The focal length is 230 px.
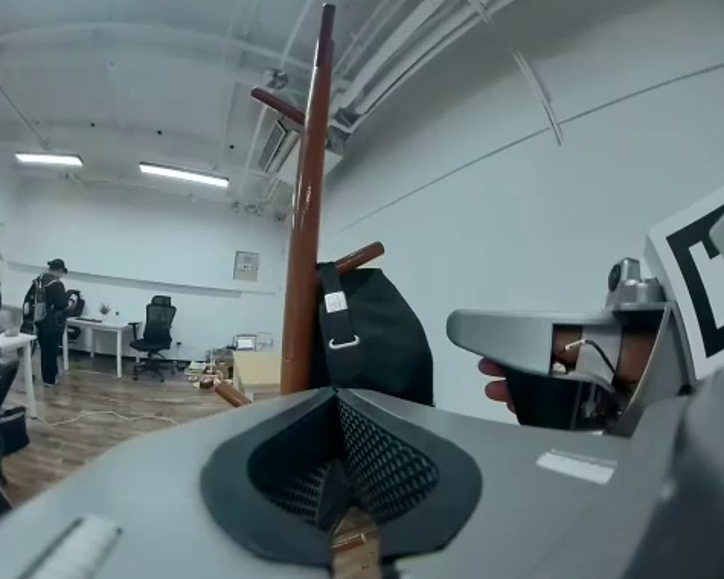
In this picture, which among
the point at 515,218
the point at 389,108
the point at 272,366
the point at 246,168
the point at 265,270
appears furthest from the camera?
the point at 265,270

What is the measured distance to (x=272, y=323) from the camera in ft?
14.62

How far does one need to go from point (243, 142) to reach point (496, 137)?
328.3 cm

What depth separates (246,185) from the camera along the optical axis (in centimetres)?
356.8

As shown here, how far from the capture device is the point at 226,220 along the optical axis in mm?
4039

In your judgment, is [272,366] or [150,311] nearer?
[272,366]

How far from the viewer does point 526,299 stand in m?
1.10

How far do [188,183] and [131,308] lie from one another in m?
2.49

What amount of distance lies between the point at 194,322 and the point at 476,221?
4539 millimetres

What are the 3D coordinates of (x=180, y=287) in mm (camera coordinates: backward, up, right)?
(-3489, 16, -3320)

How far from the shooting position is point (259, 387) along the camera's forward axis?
1340 millimetres

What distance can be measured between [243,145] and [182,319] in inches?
126.43

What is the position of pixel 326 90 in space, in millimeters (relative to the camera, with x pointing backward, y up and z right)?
(-239, 260, -40)

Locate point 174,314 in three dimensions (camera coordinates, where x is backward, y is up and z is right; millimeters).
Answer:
(-3106, -452, -3097)

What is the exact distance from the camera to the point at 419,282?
1.70m

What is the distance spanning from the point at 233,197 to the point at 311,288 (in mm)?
4749

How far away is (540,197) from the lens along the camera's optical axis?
1.04 metres

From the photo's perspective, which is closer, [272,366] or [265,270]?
[272,366]

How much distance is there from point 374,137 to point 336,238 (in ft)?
4.23

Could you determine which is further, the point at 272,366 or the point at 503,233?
the point at 272,366

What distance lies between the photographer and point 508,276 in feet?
3.90

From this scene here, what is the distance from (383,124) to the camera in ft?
7.23

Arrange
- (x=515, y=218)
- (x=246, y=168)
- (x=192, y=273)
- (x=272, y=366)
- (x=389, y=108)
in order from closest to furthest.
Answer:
(x=515, y=218) → (x=272, y=366) → (x=389, y=108) → (x=246, y=168) → (x=192, y=273)
